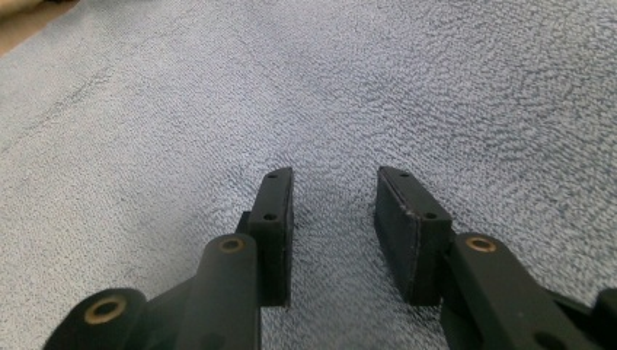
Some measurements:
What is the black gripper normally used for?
It is used for grasping and holding objects.
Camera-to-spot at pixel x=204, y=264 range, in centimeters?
6.5 cm.
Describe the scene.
A black two-fingered gripper reaches in from the bottom of the view over a greyish-blue, towel-like fabric. The fabric fills most of the picture, with a small tan area in the top left corner. Nothing is held between the fingers.
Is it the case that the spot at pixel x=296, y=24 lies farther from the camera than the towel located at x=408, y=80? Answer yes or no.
Yes.
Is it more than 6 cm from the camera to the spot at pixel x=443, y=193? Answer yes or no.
Yes.
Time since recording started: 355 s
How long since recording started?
355 seconds
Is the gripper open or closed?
The gripper is open, with a gap between its two fingers.
